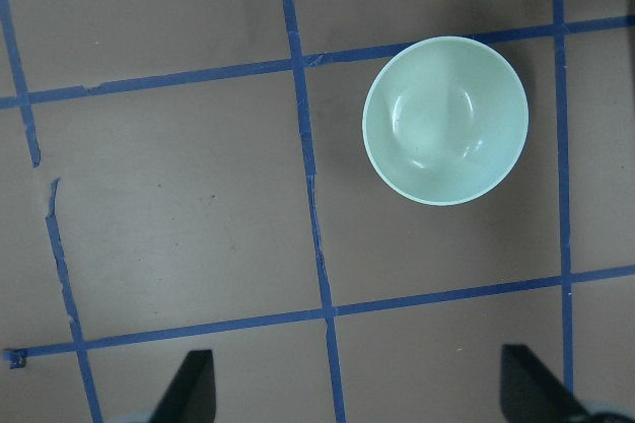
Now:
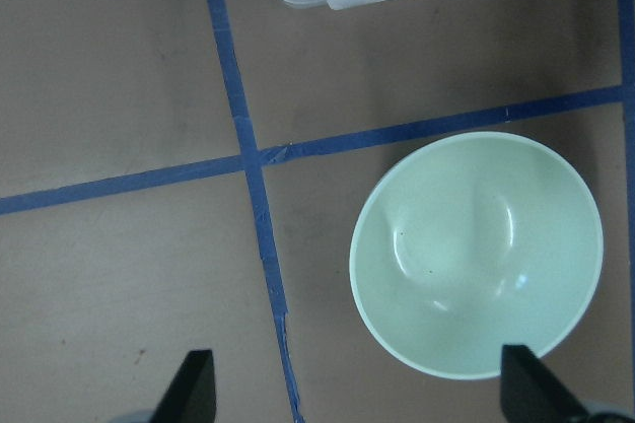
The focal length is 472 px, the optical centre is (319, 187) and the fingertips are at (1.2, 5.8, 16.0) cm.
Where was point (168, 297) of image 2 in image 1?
[234, 157]
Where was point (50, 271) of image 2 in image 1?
[153, 133]
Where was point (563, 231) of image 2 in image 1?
[505, 114]
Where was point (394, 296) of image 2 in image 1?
[391, 161]
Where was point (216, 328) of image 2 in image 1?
[266, 182]
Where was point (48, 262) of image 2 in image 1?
[152, 127]
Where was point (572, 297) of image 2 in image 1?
[509, 155]
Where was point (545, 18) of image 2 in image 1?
out of view
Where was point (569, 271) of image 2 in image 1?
[508, 140]
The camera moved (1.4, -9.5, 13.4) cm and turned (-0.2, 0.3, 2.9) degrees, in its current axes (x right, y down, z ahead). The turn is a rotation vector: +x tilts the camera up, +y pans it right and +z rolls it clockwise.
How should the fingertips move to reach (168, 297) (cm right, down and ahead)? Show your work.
Same point in image 1: (234, 157)
Lens distortion: small
Corrected for the turn = (234, 157) rotated by (0.2, -0.3, -2.9) degrees = (230, 160)
Shift in y = 160 - 297 = -137 px
Pixels from centre = 160 - 187 = -27 px
Depth = (focal length × move down - pixels from centre × move ahead) / shift = (472 × (-9.5) - (-27) × 13.4) / (-137) = (-4484 - (-361.8)) / (-137) = -4122.2 / (-137) = 30.1 cm
Right of the camera = (x - centre x) × depth / focal length = (168 - 319) × 30.1 / 472 = -9.6 cm
Down from the camera = (y - centre y) × depth / focal length = (297 - 187) × 30.1 / 472 = 7.0 cm
From the fingertips = (right, down, depth) - fingertips = (-9.6, 7.0, 30.1) - (1.2, 5.8, 16.0) = (-10.8, 1.2, 14.1) cm
Between the fingers? no
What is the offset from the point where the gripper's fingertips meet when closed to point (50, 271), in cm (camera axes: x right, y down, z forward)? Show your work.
Same point in image 1: (153, 133)
Lens distortion: small
Corrected for the turn = (153, 133) rotated by (0.2, -0.3, -2.9) degrees = (148, 140)
Shift in y = 140 - 271 = -131 px
Pixels from centre = 140 - 187 = -47 px
Depth = (focal length × move down - pixels from centre × move ahead) / shift = (472 × (-9.5) - (-47) × 13.4) / (-131) = (-4484 - (-629.8)) / (-131) = -3854.2 / (-131) = 29.4 cm
Right of the camera = (x - centre x) × depth / focal length = (50 - 319) × 29.4 / 472 = -16.8 cm
Down from the camera = (y - centre y) × depth / focal length = (271 - 187) × 29.4 / 472 = 5.2 cm
From the fingertips = (right, down, depth) - fingertips = (-16.8, 5.2, 29.4) - (1.2, 5.8, 16.0) = (-18.0, -0.6, 13.4) cm
Between the fingers? no
